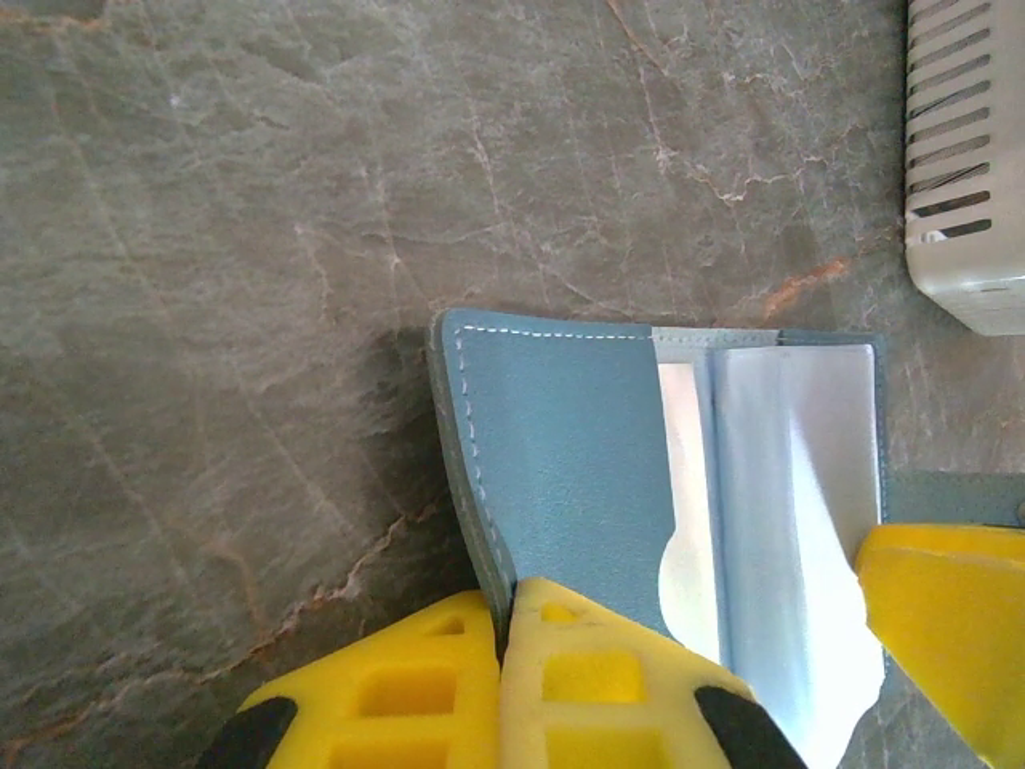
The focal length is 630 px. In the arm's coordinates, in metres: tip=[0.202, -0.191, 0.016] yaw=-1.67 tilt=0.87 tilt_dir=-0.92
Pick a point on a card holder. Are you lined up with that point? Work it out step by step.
Card holder: at (553, 465)
Where the gripper would land if it went straight down: (478, 608)
Error right in the picture ≈ 0.010 m
Error up in the picture ≈ 0.022 m
Picture right, in the arm's axes = (cos(yaw), sin(yaw)) = (cos(-1.67), sin(-1.67)) = (-0.099, -0.995)
Picture up, in the arm's axes = (-sin(yaw), cos(yaw)) = (0.995, -0.099)
Move = error right * picture right + error up * picture up = 0.010 * (-0.099, -0.995) + 0.022 * (0.995, -0.099) = (0.021, -0.012) m
New position = tip + move = (0.202, -0.191) + (0.021, -0.012) = (0.223, -0.203) m
Length of the move = sqrt(0.021^2 + (-0.012)^2) = 0.024 m
Lined up (within 0.02 m)? 0.024 >= 0.02, so no
